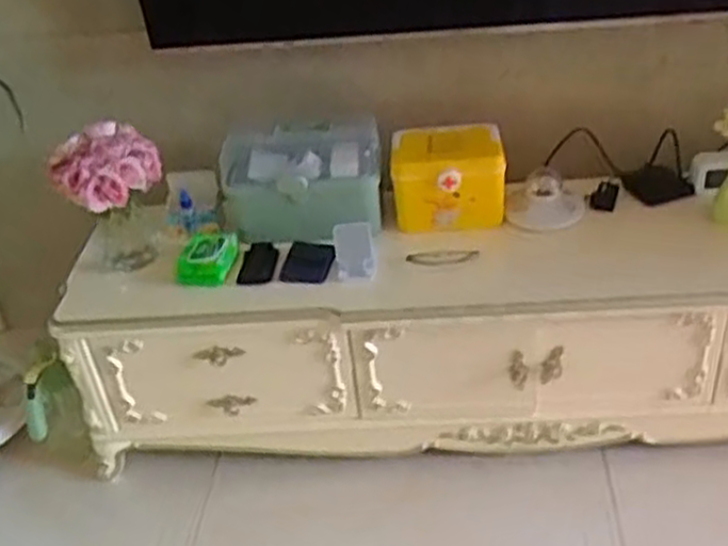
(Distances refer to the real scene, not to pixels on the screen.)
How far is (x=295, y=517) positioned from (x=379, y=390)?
0.271 meters

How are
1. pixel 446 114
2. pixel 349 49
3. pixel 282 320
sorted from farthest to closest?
pixel 446 114 → pixel 349 49 → pixel 282 320

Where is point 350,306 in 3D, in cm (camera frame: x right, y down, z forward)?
(-2.4, 5.8, 145.8)

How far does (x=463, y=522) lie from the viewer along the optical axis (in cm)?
157.3

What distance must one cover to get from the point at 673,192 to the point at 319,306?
0.771 m

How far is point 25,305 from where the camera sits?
206.3 cm

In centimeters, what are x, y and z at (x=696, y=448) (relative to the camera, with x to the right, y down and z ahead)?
(66.0, 34.8, 164.1)

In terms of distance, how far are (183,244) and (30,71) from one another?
21.97 inches

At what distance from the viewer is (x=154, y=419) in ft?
5.297

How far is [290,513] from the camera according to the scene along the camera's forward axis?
4.980 feet

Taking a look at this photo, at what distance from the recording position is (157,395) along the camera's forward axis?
5.186 feet

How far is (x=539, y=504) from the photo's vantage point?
1.602 metres

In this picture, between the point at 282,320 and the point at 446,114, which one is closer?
the point at 282,320

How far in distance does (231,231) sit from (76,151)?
31.9 centimetres

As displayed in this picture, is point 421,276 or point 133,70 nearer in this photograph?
point 421,276

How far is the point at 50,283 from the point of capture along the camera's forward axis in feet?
6.616

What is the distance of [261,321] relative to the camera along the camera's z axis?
4.814 feet

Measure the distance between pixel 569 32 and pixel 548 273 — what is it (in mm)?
483

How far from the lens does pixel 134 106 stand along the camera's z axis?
5.926ft

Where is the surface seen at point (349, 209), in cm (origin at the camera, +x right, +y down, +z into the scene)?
(-2.8, -12.0, 158.2)

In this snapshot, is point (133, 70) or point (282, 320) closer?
point (282, 320)

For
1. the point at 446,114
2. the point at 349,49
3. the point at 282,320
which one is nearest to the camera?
the point at 282,320

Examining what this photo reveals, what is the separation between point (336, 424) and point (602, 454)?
0.534 metres
